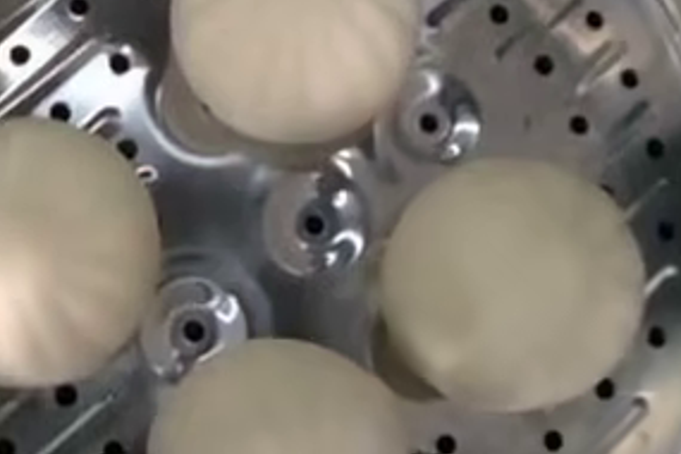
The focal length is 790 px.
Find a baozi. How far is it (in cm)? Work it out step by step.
Pixel: (278, 440)
Endpoints: (149, 440), (409, 440)
Span in the image = 409 - 149 = 260 px
Real span: about 7.6 cm
Depth = focal length * real span / span in the image = 790 * 7.6 / 260 = 23.1 cm
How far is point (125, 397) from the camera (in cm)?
24.6
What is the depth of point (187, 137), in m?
0.25
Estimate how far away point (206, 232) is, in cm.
25.2
